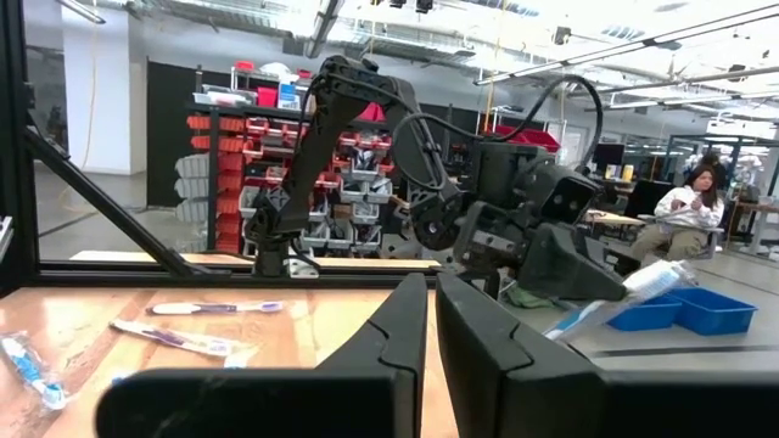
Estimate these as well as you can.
how far to the blue-bristled toothbrush near [50, 389] from the fingertips
I need it in centimeters. Leave out the unit.
43.9
